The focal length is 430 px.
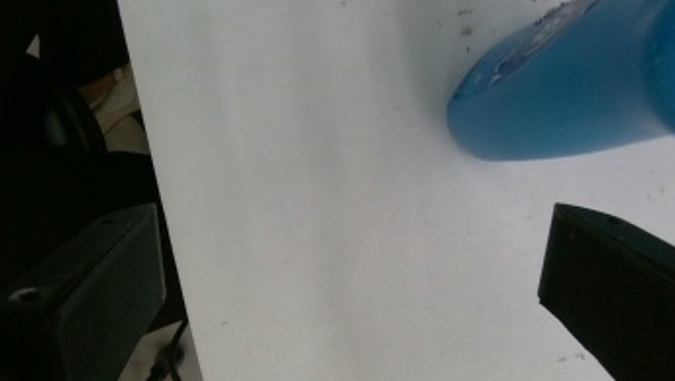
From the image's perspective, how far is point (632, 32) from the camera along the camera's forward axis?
0.11m

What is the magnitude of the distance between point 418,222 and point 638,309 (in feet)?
0.56

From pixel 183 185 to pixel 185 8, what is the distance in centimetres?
9.7

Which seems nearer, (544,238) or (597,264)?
(597,264)

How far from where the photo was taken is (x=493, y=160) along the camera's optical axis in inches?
8.73

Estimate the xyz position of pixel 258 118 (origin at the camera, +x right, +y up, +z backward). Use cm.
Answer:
(-4.4, 4.0, -23.6)

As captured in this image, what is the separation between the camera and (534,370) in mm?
253

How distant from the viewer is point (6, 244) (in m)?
0.38

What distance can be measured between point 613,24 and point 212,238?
20.1cm

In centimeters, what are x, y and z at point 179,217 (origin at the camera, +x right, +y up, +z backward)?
(-9.0, -1.5, -23.7)

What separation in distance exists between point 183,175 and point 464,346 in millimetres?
189

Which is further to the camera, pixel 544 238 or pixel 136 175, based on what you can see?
pixel 136 175

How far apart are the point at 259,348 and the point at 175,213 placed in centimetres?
9.2

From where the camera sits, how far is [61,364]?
0.06 meters

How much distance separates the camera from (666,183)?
251 millimetres

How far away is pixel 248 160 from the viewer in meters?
0.24

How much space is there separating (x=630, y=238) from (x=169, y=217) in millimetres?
215

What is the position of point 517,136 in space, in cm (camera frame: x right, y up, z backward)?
(7.2, 2.2, -17.7)

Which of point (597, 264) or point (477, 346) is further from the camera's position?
point (477, 346)

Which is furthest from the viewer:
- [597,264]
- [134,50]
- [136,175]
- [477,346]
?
[136,175]

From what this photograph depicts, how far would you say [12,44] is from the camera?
0.39 meters

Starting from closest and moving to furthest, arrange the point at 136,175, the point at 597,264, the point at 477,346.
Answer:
the point at 597,264, the point at 477,346, the point at 136,175

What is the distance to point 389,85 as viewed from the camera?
23.9 cm
